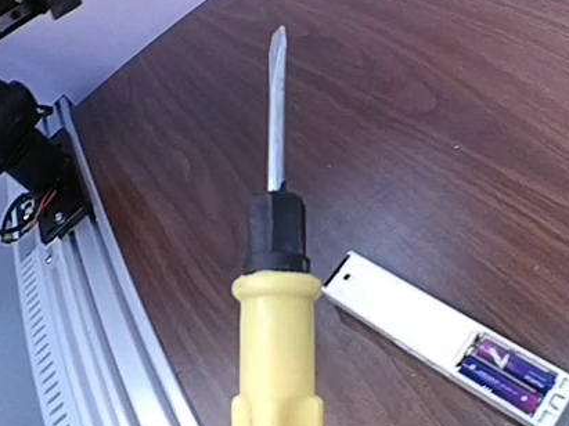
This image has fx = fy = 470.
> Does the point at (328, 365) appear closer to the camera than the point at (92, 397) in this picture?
yes
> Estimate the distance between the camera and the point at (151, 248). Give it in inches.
15.0
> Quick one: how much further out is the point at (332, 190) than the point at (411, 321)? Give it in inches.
4.0
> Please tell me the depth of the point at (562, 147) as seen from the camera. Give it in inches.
10.8
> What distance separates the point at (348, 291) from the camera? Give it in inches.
10.2
